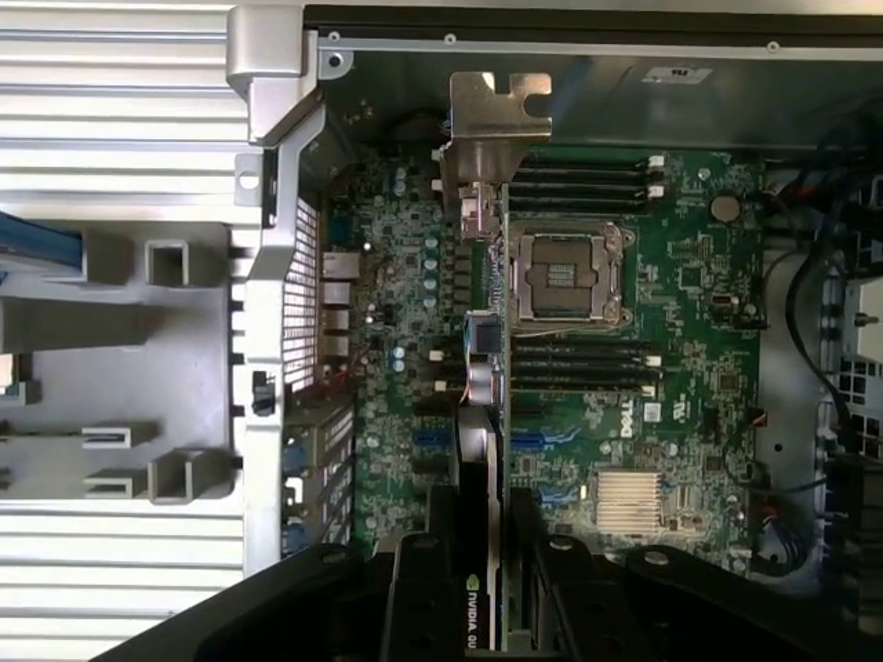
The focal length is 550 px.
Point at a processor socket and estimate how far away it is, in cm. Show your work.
Location: (569, 272)
Opposite edges: (571, 325), (574, 232)
Size in pixels = √((574 - 571)² + (325 - 232)²) = 93 px
Real size ≈ 6.4 cm
Depth = focal length · real size / size in pixels = 550 · 6.4 / 93 = 37.8 cm
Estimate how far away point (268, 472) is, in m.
0.237
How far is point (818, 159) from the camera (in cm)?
37.7
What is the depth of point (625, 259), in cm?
37.9
